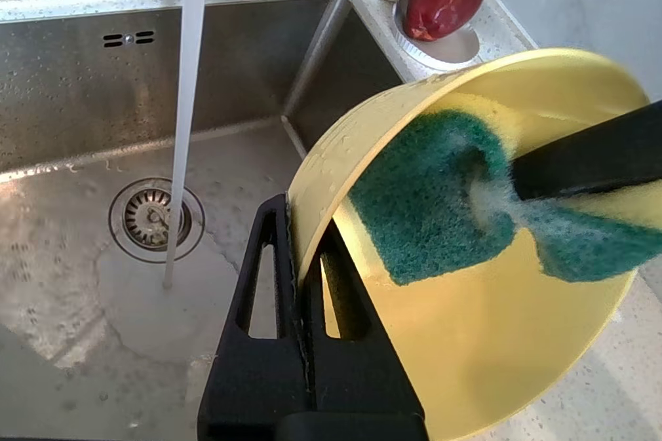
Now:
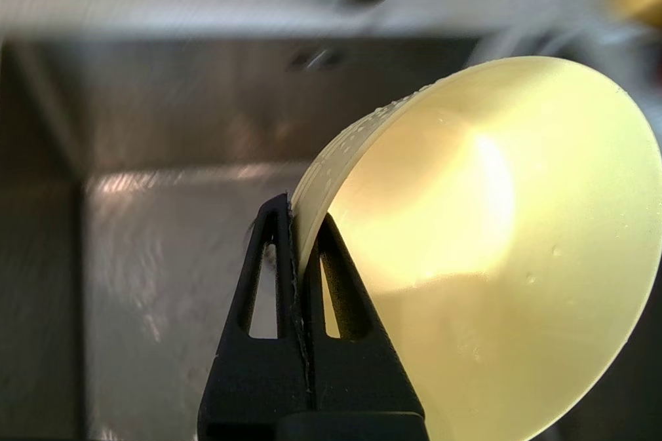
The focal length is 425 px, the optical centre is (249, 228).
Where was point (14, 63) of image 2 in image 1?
out of view
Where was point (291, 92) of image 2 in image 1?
[119, 69]
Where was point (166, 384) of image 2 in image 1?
[47, 366]
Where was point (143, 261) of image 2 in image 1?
[6, 255]
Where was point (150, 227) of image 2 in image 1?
[9, 221]
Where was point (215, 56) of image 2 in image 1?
[30, 40]
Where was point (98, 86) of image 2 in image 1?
out of view
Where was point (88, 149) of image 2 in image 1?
out of view
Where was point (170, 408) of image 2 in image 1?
[55, 387]
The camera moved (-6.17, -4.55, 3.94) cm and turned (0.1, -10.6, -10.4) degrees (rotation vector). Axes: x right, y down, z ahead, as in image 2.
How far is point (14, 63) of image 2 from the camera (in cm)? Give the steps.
Match in image 1: out of view, so can't triangulate
Depth by eye: about 30.0 cm
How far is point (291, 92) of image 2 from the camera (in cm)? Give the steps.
Match in image 1: (119, 69)
Lens distortion: small
Corrected for the turn = (119, 69) rotated by (-0.1, 10.6, 10.4) degrees = (230, 62)
Shift in x = 230 - 291 = -61 px
Pixels from centre = 230 - 249 = -19 px
Depth = (focal length * move right - pixels from centre * move ahead) / shift = (425 * (-6.17) - (-19) * 3.94) / (-61) = (-2622.25 - (-74.86)) / (-61) = -2547.39 / (-61) = 41.8 cm
